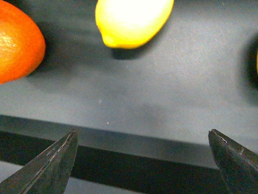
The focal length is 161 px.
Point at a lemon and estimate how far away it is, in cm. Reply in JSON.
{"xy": [133, 20], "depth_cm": 14.2}
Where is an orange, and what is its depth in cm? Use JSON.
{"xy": [18, 40], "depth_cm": 15.8}
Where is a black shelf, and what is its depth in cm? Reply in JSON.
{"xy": [169, 97], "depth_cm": 19.6}
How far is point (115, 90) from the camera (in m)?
0.209
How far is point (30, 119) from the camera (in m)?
0.236
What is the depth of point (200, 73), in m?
0.188
